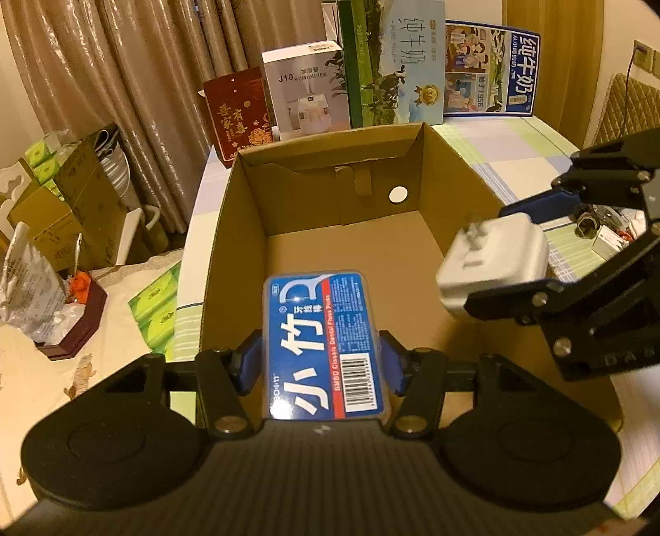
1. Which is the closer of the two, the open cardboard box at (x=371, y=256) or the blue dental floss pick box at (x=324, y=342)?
The blue dental floss pick box.
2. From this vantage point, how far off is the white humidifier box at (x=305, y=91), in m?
0.474 meters.
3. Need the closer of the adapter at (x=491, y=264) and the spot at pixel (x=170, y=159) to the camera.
The adapter at (x=491, y=264).
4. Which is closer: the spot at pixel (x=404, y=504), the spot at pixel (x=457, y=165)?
The spot at pixel (x=404, y=504).
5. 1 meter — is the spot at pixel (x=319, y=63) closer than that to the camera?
Yes.
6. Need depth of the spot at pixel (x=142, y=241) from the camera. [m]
1.169 meters.
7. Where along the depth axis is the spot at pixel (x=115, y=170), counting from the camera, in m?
1.089 meters.
